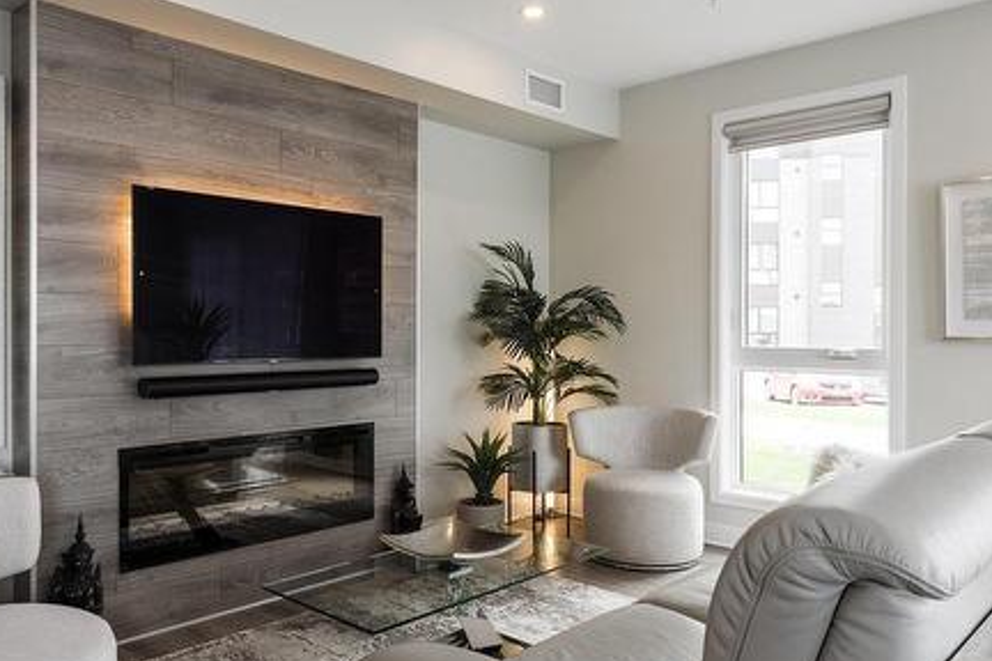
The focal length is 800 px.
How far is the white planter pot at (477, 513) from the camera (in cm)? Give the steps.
Opposite edges: (455, 512), (505, 515)
True size ~ 28.0 cm
Apparent size = sqrt((505 - 455)**2 + (515 - 512)**2) = 50 px
Depth = focal length * true size / apparent size = 800 * 28.0 / 50 = 448.0 cm
